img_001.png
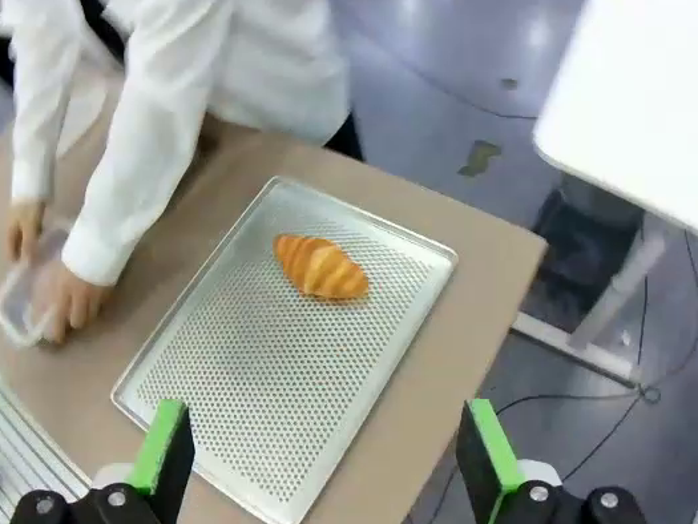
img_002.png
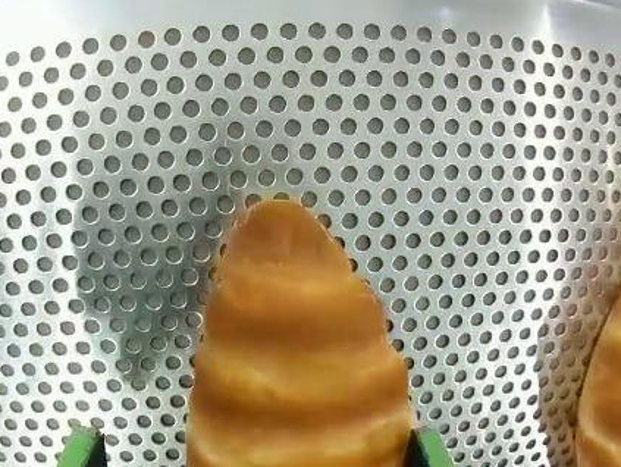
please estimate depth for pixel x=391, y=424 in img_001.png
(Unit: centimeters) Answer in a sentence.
Looking through the camera, pixel x=391, y=424 in img_001.png is about 53.6 centimeters away.

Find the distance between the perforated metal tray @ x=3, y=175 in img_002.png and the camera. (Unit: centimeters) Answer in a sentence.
The camera's distance to the perforated metal tray @ x=3, y=175 in img_002.png comes out to 13.9 centimeters.

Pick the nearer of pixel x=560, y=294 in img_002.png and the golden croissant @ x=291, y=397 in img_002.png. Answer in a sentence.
Of pixel x=560, y=294 in img_002.png and the golden croissant @ x=291, y=397 in img_002.png, the one in front from the camera's view is the golden croissant @ x=291, y=397 in img_002.png.

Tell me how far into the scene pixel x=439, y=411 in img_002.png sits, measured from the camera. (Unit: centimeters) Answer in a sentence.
Pixel x=439, y=411 in img_002.png is at a depth of 18.0 centimeters.

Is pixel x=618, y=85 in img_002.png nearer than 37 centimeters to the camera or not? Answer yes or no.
yes

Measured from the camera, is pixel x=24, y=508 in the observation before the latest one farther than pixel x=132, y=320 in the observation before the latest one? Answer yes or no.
no

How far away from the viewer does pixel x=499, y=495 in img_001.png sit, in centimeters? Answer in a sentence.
Looking through the camera, pixel x=499, y=495 in img_001.png is about 10.2 centimeters away.

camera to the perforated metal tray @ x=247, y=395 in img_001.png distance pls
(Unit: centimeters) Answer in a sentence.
The scene depth at the perforated metal tray @ x=247, y=395 in img_001.png is 57.5 centimeters.

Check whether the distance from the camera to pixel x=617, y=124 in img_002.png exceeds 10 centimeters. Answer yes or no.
yes

